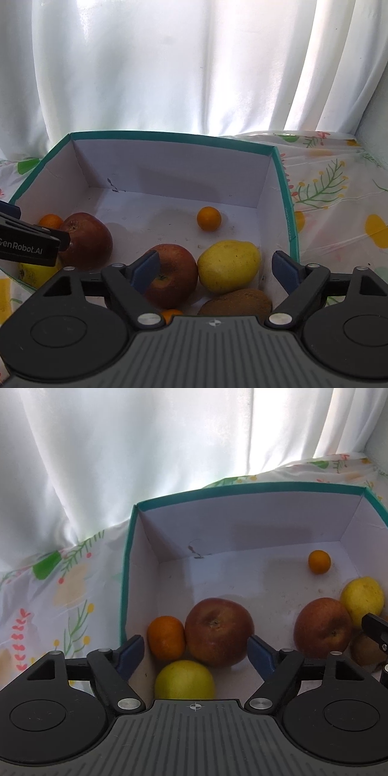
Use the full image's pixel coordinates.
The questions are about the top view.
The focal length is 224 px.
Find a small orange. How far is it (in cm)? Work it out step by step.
Location: (209, 218)
Opposite edges: (196, 218), (221, 218)
Size in pixels = 221 - 196 = 25 px
Physical size: about 3.2 cm
Distance = focal length * physical size / size in pixels = 224 * 3.2 / 25 = 28.7 cm
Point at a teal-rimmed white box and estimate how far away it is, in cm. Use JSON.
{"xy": [286, 191], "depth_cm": 19.7}
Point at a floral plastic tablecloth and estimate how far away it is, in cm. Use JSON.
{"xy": [361, 215], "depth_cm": 32.4}
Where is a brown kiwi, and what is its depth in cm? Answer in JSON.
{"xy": [236, 301], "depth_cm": 18.3}
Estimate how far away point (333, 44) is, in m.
0.30
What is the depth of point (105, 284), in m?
0.08
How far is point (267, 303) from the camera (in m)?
0.18
